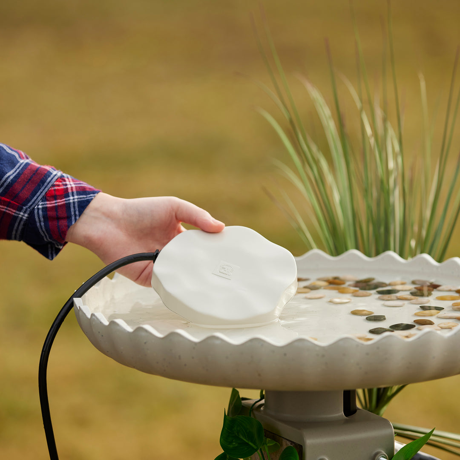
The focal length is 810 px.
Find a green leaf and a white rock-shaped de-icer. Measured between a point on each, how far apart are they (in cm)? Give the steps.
Green leaf: pixel (234, 403), depth: about 107.5 cm
White rock-shaped de-icer: pixel (225, 278), depth: about 98.9 cm
Gap across the image: about 17.2 cm
Depth gap = 107.5 - 98.9 = 8.6 cm
Distance = sqrt(gap across the image^2 + depth gap^2) = sqrt(17.2^2 + 8.6^2) = 19.2 cm
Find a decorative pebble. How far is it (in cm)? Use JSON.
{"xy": [402, 326], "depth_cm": 94.3}
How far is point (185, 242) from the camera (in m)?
1.03
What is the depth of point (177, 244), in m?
1.02
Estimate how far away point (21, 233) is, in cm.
114.3
